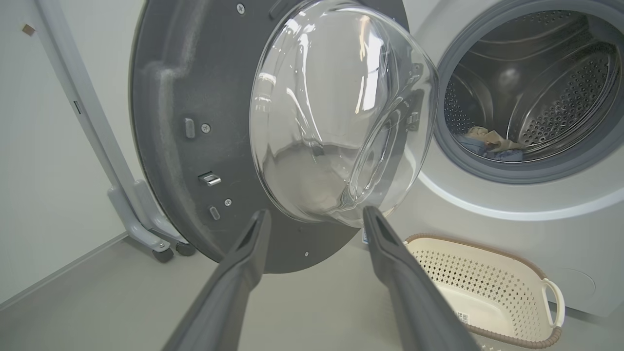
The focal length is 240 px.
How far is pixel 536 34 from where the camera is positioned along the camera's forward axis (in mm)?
572

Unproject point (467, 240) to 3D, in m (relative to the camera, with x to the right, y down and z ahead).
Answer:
(0.372, 0.127, 0.566)

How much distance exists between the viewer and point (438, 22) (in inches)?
16.48

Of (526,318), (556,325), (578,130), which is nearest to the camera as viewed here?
(556,325)

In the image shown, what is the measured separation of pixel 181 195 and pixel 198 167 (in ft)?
0.09

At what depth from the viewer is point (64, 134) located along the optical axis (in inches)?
23.27

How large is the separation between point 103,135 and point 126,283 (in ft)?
1.41

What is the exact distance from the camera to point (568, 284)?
0.49m

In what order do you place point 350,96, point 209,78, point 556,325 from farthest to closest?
point 556,325 → point 350,96 → point 209,78

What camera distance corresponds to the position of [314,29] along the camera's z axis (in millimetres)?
228

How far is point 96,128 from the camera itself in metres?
0.64

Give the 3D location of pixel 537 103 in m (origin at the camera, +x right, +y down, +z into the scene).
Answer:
(0.642, -0.243, 0.650)

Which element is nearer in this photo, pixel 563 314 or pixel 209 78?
pixel 209 78

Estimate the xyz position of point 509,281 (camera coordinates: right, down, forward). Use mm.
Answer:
(454, 215, 532)

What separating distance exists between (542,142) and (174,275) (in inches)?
46.14

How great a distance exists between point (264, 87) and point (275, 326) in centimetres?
54.5

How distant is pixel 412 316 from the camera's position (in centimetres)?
6.1

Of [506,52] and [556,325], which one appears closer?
[556,325]

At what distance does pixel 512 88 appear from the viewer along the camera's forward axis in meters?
0.67

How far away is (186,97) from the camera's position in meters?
0.18

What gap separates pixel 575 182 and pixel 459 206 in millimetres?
204

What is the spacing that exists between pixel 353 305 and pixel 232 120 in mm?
553

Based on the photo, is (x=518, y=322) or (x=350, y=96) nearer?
(x=350, y=96)
